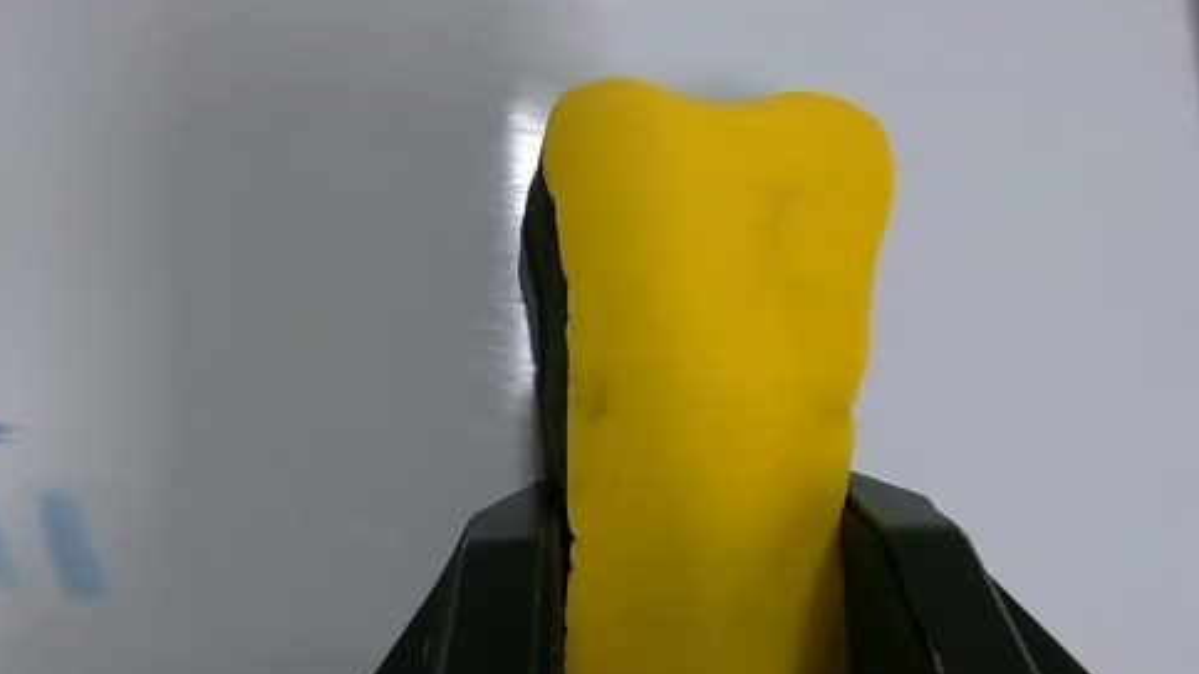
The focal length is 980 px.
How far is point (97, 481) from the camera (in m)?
0.104
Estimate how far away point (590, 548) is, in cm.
8.5
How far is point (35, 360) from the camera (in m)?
0.105
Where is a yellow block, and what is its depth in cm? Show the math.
Pixel: (719, 224)
Endpoints: (567, 434), (851, 455)
Apparent span = sqrt((851 - 567)^2 + (455 - 434)^2) = 285 px
Physical span ≈ 2.6 cm
Depth = focal length * physical span / apparent span = 980 * 2.6 / 285 = 8.9 cm
